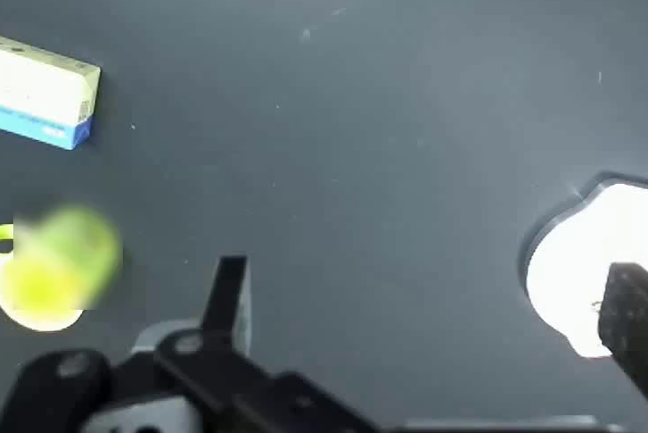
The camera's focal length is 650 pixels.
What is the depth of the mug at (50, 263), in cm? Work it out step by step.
Physical size ≈ 10.5 cm
Edges: (40, 222), (67, 326)
Apparent size = √((67 - 40)² + (326 - 222)²) = 107 px
Distance = focal length × physical size / apparent size = 650 × 10.5 / 107 = 63.8 cm
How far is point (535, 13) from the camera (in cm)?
57.6
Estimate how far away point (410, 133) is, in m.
0.624
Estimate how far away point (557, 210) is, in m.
0.642
